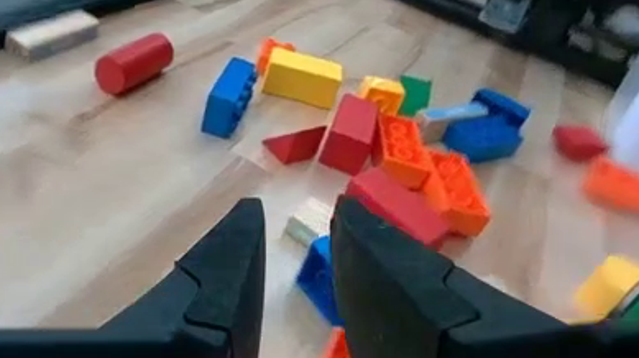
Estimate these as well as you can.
### To approach the orange brick at 618,186 from the side facing the wooden block at 36,40, do I come in from the left or right, in the camera view?
left

### Measuring how far the blue brick at 234,86 is from the orange brick at 618,186, with the tape's end hooked on the blue brick at 234,86, which way does the tape run across the photo: left or right?
right

### If the robot turns its camera a little to the left, does the wooden block at 36,40 move toward the middle of the view?
yes

